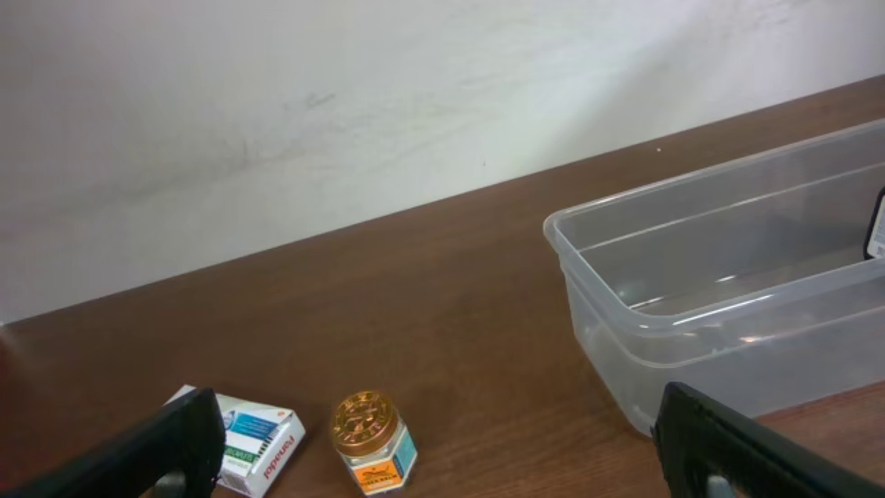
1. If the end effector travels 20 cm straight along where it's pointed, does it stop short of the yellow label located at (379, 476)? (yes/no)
no
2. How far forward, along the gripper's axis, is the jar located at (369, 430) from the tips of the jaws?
approx. 11.2 cm
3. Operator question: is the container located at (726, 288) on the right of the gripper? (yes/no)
yes
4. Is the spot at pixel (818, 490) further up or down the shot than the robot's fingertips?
down
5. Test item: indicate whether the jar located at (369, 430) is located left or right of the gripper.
left
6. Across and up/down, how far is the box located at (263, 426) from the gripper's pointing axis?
left 12.2 cm, down 16.8 cm
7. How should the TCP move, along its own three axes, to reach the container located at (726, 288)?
right 22.1 cm, down 10.8 cm, forward 23.1 cm
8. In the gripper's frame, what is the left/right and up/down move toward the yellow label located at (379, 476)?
left 3.8 cm, down 16.2 cm
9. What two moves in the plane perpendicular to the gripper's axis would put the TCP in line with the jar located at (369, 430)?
left 4.2 cm, down 13.1 cm
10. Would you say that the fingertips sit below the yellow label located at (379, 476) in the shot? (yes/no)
no
